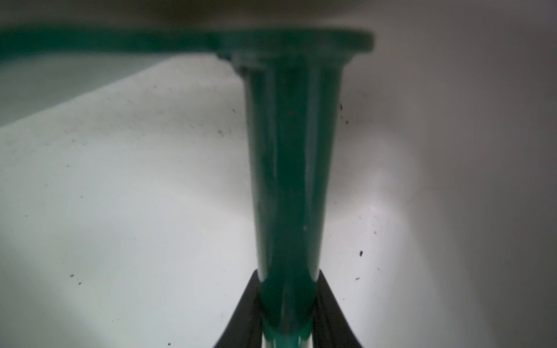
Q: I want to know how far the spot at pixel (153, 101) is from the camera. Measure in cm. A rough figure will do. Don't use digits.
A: eight centimetres
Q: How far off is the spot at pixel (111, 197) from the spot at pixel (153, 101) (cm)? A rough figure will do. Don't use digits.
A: six centimetres
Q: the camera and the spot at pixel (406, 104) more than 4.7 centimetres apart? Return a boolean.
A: true
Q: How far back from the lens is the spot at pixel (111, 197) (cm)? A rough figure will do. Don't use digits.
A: ten centimetres
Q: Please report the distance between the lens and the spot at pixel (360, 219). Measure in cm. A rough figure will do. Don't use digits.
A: eleven centimetres
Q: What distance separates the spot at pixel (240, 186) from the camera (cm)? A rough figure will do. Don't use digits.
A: ten centimetres
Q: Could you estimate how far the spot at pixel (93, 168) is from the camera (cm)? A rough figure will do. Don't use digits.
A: nine centimetres
